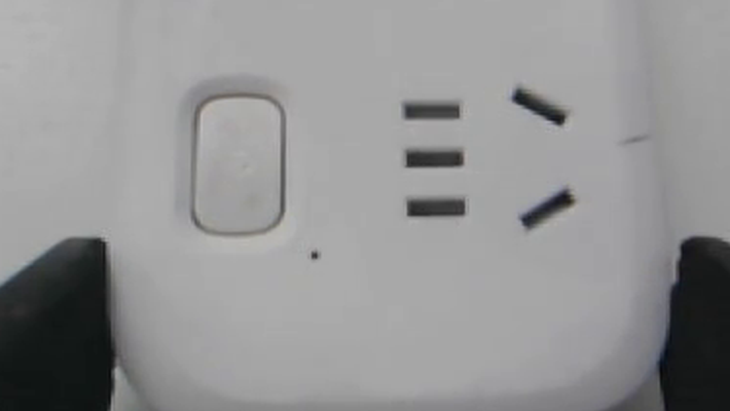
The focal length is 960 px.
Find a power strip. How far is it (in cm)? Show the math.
Pixel: (388, 223)
Edge pixels: (129, 49), (639, 49)
Apparent size = 639 − 129 = 510 px
Physical size ≈ 6.9 cm
Distance from the camera = focal length × physical size / apparent size = 960 × 6.9 / 510 = 13.0 cm
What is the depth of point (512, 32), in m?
0.131
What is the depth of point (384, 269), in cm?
11.9
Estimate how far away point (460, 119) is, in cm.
12.6
